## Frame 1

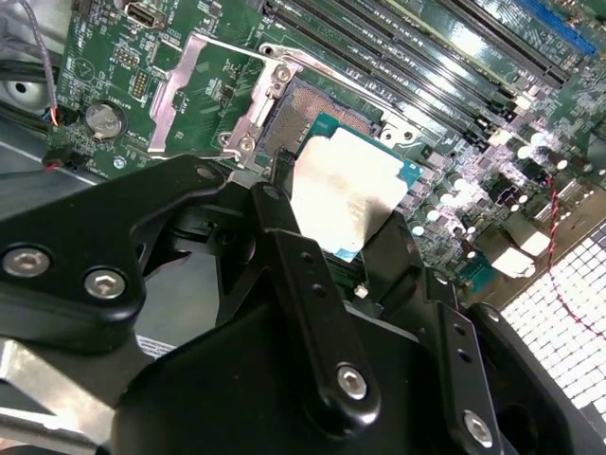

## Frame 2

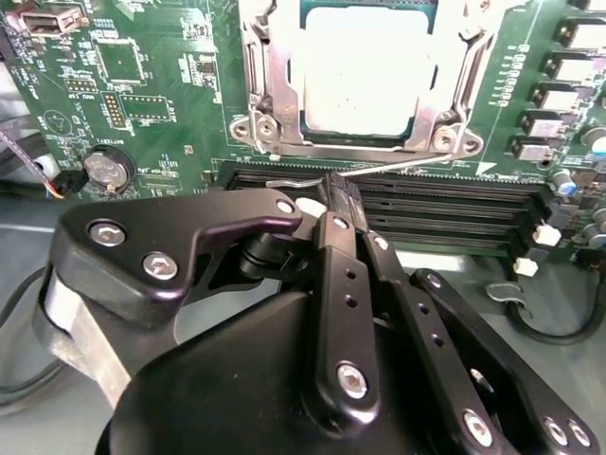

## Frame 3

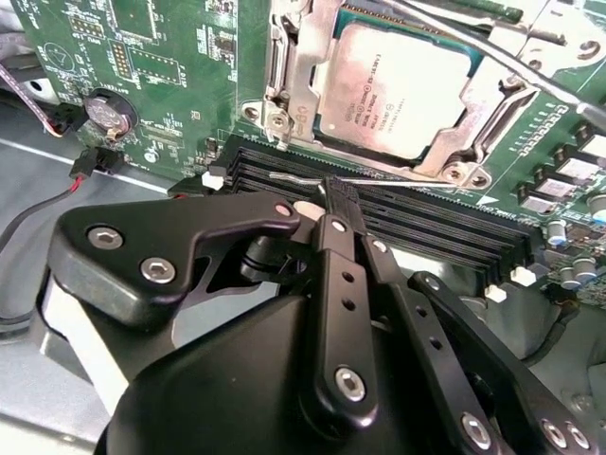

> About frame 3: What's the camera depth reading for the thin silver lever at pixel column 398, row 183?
156 millimeters
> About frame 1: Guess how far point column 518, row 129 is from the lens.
219 millimeters
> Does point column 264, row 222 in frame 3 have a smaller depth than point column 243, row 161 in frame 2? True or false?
True
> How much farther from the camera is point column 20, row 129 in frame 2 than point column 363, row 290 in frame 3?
97 millimeters
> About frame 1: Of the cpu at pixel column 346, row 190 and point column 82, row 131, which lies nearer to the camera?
The cpu at pixel column 346, row 190
